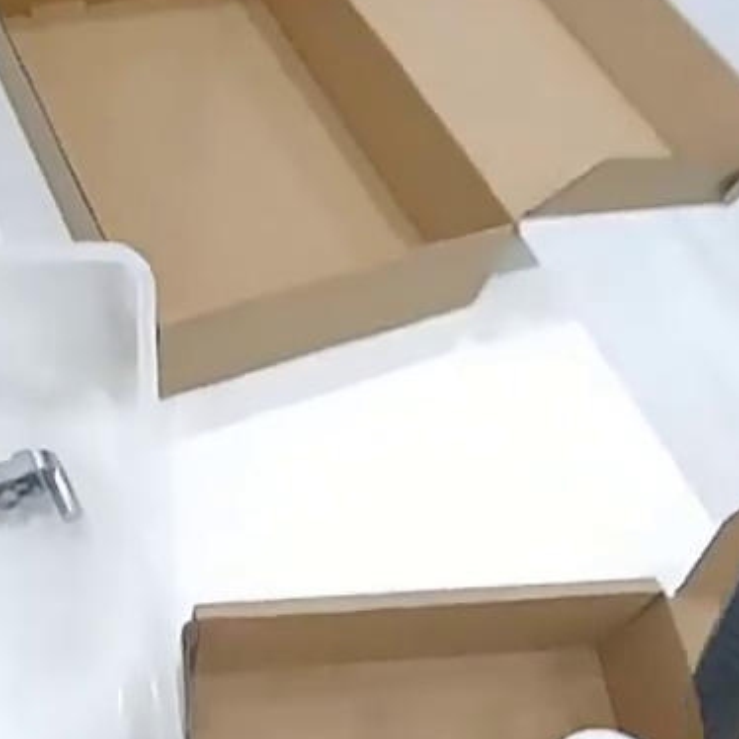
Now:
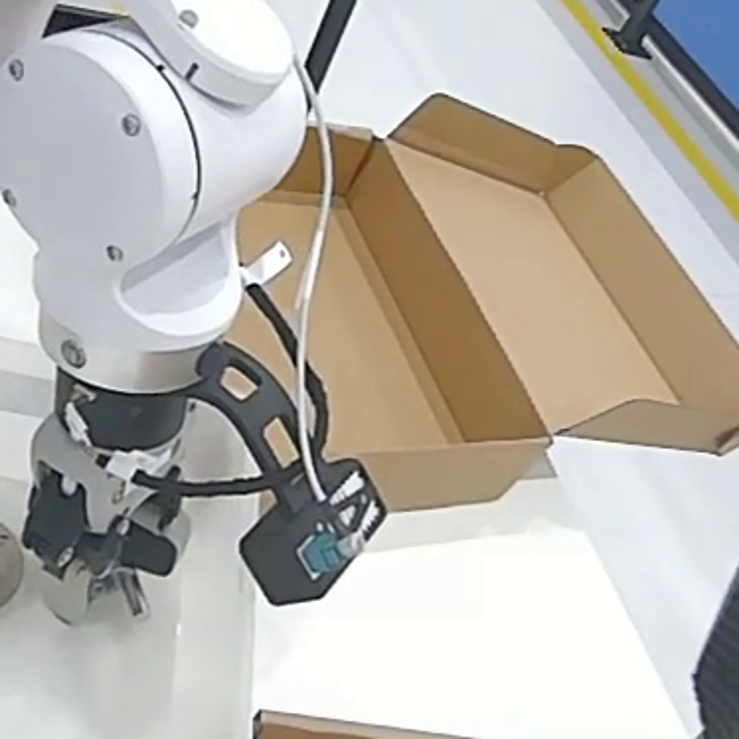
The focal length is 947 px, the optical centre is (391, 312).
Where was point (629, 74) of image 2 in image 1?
out of view
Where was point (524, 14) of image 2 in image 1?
out of view
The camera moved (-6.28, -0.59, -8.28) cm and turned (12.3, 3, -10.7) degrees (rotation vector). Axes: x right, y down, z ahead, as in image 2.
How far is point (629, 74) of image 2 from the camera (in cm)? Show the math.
Same point in image 1: out of view, so can't triangulate
Depth ≈ 230.1 cm
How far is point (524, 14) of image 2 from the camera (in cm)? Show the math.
Same point in image 1: out of view, so can't triangulate
Depth ≈ 229.9 cm
